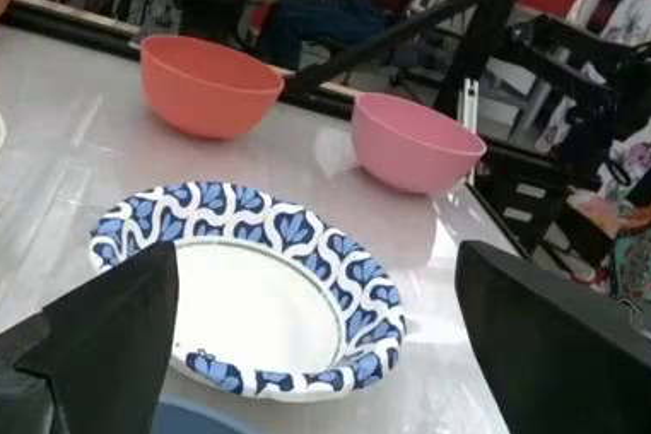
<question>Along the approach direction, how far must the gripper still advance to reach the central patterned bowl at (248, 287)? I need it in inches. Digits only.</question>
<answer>8.0</answer>
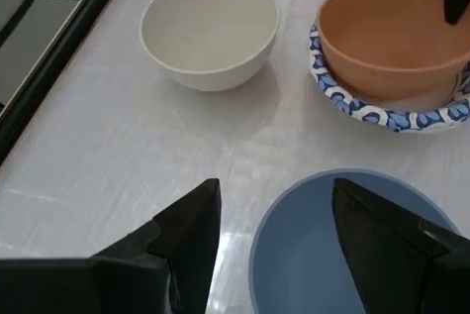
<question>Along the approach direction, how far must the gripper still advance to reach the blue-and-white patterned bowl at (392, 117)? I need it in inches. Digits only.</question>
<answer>6.7</answer>
